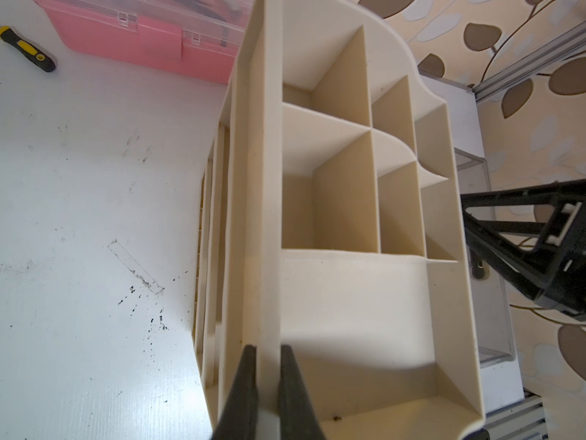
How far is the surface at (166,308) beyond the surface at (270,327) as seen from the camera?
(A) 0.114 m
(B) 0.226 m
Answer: (B)
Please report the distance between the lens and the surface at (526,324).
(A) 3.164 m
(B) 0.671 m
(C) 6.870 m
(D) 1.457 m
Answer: (B)
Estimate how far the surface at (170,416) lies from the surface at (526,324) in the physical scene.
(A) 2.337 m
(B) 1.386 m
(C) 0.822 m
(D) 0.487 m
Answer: (C)
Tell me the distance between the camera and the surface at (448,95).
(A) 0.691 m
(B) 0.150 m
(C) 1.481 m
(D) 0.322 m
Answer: (A)
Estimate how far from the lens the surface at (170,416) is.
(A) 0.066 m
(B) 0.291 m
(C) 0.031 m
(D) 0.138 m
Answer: (B)
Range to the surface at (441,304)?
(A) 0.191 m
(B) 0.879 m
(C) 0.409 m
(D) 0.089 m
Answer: (A)
